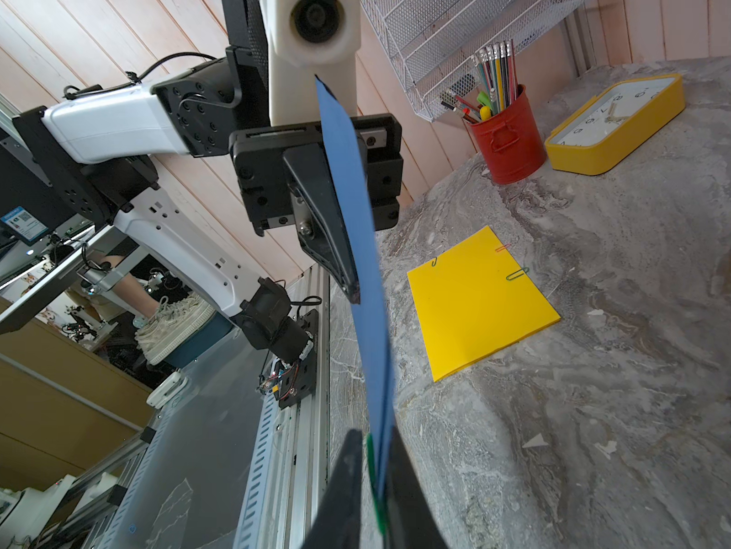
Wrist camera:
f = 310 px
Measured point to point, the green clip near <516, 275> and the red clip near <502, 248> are 6.0 cm apart.
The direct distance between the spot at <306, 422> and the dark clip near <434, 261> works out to 30.9 cm.
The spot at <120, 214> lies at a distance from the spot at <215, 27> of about 42.9 cm.
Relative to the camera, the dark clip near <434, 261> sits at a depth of 51.8 cm.
